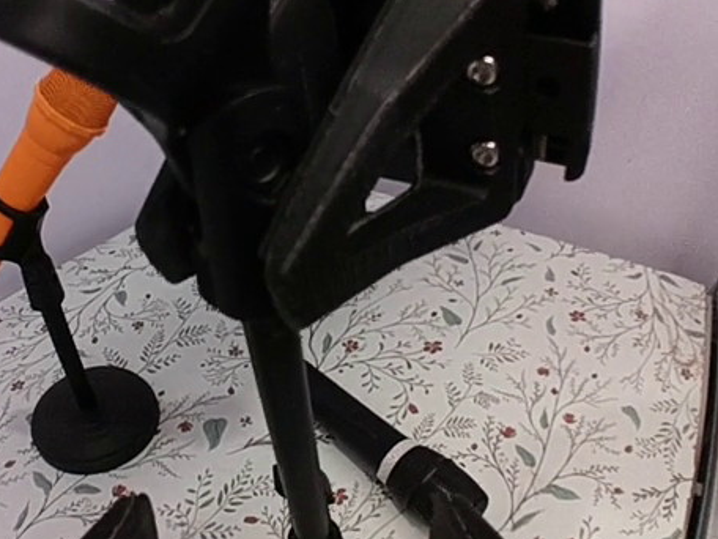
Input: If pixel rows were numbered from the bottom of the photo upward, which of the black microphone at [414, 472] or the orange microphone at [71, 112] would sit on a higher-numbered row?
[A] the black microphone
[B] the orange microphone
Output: [B]
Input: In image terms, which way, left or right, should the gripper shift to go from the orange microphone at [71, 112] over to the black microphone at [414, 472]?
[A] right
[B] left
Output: [A]
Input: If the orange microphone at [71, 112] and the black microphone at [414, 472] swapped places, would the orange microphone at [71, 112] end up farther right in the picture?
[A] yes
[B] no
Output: [A]
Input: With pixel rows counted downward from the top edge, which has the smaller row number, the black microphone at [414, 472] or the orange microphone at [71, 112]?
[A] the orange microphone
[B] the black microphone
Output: [A]
